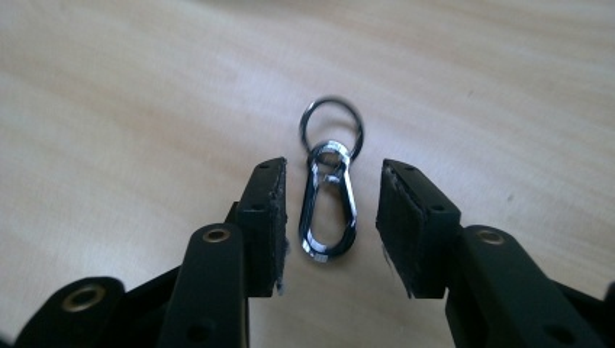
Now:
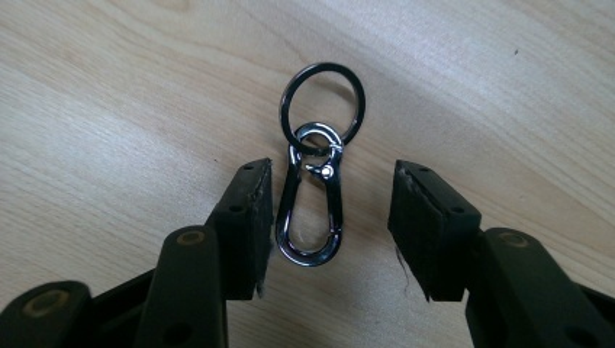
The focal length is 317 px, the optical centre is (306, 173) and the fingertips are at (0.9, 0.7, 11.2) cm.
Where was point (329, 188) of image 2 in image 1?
[341, 194]
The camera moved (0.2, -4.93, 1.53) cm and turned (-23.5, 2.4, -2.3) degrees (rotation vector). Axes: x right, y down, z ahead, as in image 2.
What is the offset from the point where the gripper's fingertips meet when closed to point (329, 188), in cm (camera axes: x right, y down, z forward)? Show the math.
In image 1: (341, 194)
Lens distortion: small
With the camera's turn undone = (341, 194) rotated by (23.5, -2.4, 2.3) degrees = (331, 61)
Disparity in y = 61 - 188 = -127 px
Pixels from centre = 61 - 173 = -112 px
Depth = (focal length * move down - pixels from centre * move ahead) / disparity = (317 * (-4.93) - (-112) * 1.53) / (-127) = (-1562.81 - (-171.36)) / (-127) = -1391.45 / (-127) = 11.0 cm
Right of the camera = (x - centre x) * depth / focal length = (329 - 306) * 11.0 / 317 = 0.8 cm
Down from the camera = (y - centre y) * depth / focal length = (188 - 173) * 11.0 / 317 = 0.5 cm
From the fingertips = (right, down, depth) - fingertips = (0.8, 0.5, 11.0) - (0.9, 0.7, 11.2) = (-0.1, -0.2, -0.2) cm
Is that point where the fingertips would close? yes
